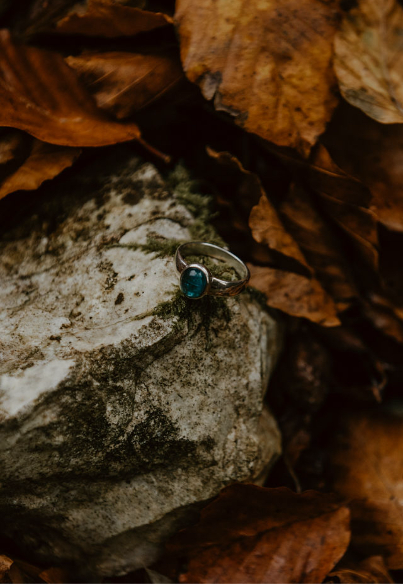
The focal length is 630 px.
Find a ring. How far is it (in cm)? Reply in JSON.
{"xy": [203, 276], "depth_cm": 17.0}
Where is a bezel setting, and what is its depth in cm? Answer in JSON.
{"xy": [205, 274], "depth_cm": 17.1}
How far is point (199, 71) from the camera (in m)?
0.187
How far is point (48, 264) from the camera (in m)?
0.193
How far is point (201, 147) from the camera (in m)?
0.214
